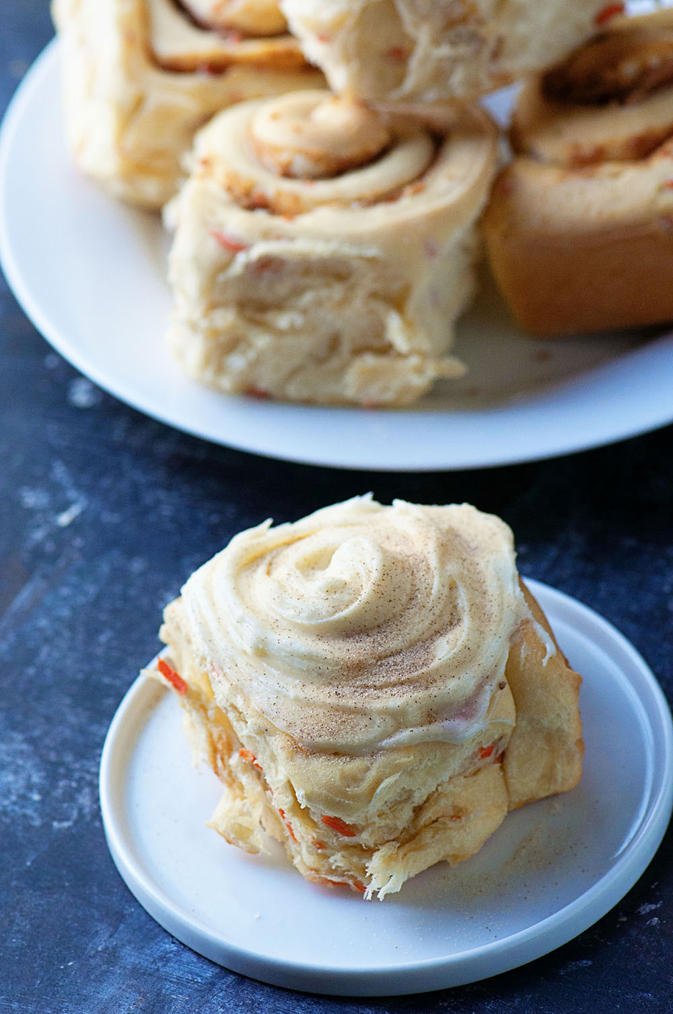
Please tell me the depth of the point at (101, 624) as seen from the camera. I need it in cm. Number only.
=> 48.1
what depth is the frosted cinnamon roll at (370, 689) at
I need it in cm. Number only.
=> 37.6
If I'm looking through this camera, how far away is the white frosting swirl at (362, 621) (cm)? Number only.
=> 38.4
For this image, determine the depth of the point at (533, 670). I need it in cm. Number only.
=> 39.1
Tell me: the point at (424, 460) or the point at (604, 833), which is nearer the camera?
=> point at (604, 833)
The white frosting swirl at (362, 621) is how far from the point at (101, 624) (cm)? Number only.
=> 12.1
